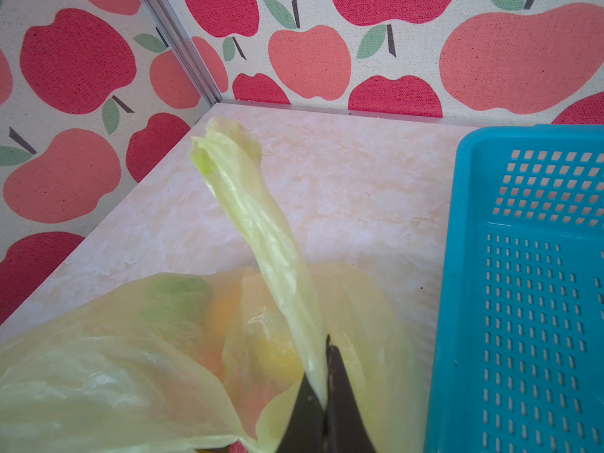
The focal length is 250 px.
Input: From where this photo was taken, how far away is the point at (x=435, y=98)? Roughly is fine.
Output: Looking through the camera, the point at (x=435, y=98) is about 41 centimeters away.
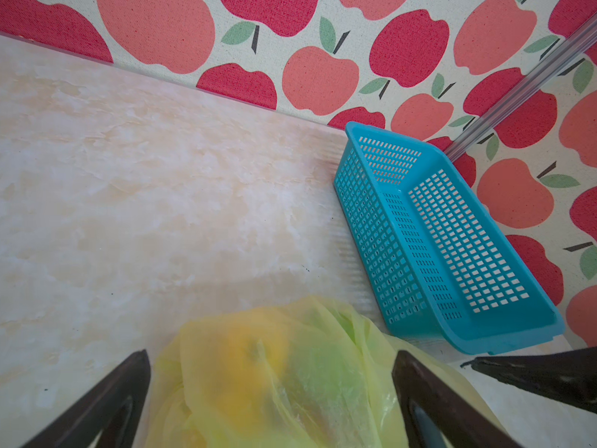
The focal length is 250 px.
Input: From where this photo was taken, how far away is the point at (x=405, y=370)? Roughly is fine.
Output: Looking through the camera, the point at (x=405, y=370) is about 9 centimeters away.
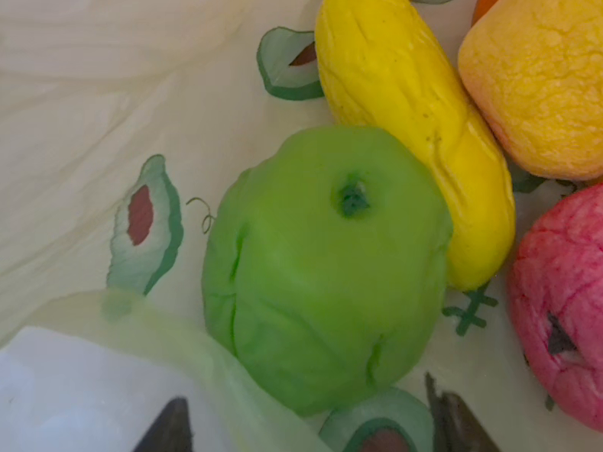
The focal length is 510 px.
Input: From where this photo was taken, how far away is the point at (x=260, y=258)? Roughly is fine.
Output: Looking through the camera, the point at (x=260, y=258) is about 13 centimeters away.
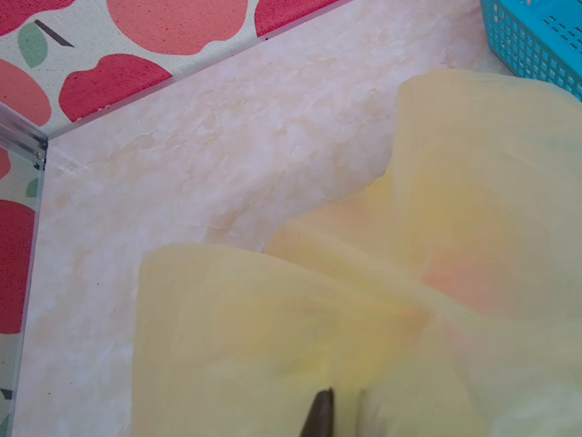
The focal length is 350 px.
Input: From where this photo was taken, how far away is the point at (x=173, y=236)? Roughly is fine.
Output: Looking through the camera, the point at (x=173, y=236) is about 45 centimeters away.
